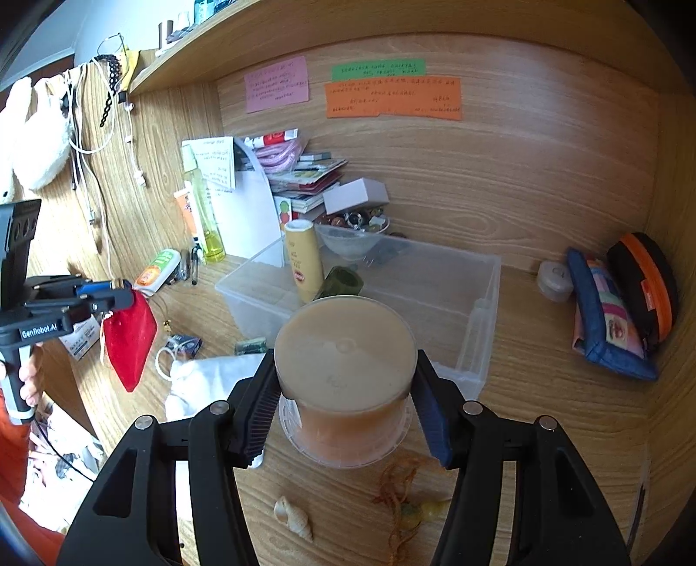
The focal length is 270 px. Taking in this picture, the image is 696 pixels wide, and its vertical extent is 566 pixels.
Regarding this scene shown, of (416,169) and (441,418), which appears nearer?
(441,418)

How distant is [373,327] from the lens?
10.3 cm

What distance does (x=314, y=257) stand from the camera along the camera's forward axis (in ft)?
0.927

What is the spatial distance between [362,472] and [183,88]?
2.102 ft

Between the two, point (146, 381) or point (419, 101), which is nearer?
point (146, 381)

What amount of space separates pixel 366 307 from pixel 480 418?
62 mm

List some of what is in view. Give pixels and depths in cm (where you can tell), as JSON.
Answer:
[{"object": "clear bin", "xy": [483, 279]}, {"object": "red pouch", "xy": [131, 335], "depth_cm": 17.6}, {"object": "beige-lidded jar", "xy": [346, 348], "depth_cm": 9.7}]

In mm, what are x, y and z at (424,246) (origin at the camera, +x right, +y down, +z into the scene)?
(89, -48, 285)

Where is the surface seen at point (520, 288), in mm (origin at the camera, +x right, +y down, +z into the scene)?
(249, -2, 322)

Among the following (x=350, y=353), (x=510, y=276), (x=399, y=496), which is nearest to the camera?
(x=350, y=353)

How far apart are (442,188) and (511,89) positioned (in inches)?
7.36

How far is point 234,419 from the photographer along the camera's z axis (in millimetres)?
72

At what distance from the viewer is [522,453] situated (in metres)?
0.058

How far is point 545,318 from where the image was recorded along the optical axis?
0.271 metres

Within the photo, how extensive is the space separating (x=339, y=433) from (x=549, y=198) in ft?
1.267

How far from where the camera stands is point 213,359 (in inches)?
8.81

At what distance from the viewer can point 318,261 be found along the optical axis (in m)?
0.288

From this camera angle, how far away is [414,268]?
30.8 centimetres
